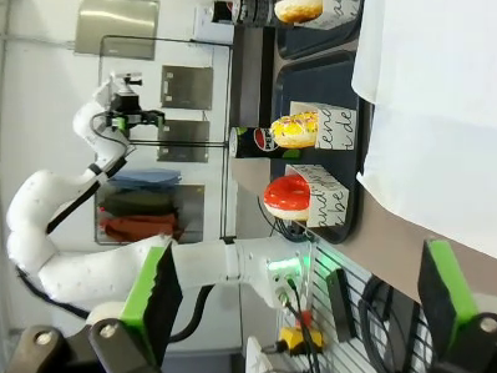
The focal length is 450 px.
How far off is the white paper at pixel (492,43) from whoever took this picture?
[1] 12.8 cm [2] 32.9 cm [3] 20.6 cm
[2]

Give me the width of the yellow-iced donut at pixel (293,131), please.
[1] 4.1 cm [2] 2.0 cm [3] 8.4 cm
[1]

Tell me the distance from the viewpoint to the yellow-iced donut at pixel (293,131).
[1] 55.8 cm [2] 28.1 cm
[1]

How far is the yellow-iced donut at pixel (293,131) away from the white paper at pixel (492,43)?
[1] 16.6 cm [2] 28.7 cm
[2]

